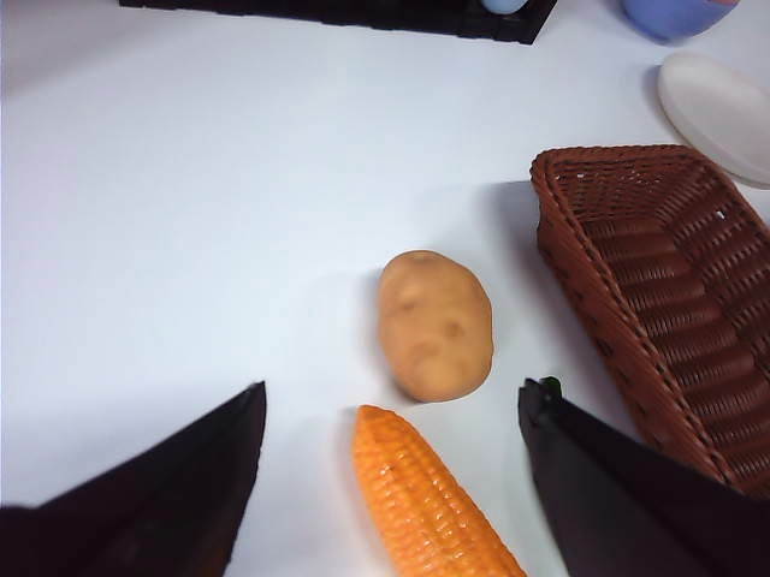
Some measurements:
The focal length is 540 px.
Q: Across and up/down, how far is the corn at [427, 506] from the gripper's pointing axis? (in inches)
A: Right 0.6 inches, down 3.9 inches.
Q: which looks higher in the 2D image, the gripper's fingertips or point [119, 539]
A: The gripper's fingertips.
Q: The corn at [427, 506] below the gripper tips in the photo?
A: Yes.
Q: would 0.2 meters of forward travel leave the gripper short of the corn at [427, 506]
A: No.
